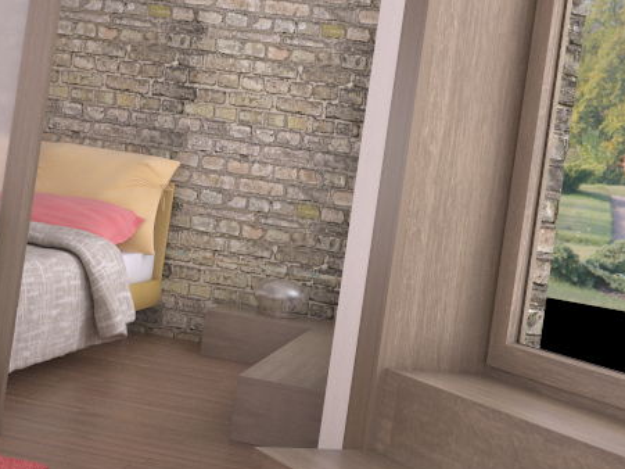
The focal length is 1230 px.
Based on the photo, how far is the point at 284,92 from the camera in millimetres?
6769

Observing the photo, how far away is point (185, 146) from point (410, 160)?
135 inches

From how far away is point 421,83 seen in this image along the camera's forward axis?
358 cm

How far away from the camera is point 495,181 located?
148 inches

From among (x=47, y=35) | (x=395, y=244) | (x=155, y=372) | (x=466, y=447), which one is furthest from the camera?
(x=155, y=372)

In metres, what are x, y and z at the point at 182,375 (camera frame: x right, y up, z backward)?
(-0.61, -0.65, -5.75)

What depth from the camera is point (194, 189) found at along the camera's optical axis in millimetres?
6859

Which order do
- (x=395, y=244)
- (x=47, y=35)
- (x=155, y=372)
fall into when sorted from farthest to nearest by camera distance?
(x=155, y=372) → (x=47, y=35) → (x=395, y=244)

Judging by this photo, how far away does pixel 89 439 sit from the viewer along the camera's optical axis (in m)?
4.23

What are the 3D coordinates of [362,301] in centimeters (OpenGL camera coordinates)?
(15, -20, -376)

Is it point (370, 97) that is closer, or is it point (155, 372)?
point (370, 97)

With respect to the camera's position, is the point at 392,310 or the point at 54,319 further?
the point at 54,319

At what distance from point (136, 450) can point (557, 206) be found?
5.36 ft

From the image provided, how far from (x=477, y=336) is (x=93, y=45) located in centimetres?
385

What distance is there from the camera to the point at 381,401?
3.63 m

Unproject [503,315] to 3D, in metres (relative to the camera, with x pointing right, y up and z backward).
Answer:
(0.57, -0.24, -3.74)

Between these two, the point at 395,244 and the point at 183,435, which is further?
the point at 183,435

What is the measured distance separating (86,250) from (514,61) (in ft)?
7.94

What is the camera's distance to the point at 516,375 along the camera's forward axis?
3703 millimetres

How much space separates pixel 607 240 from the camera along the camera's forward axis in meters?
3.44

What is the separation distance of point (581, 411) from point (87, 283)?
8.98ft

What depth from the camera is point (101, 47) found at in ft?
22.7

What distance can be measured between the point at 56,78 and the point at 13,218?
122 inches
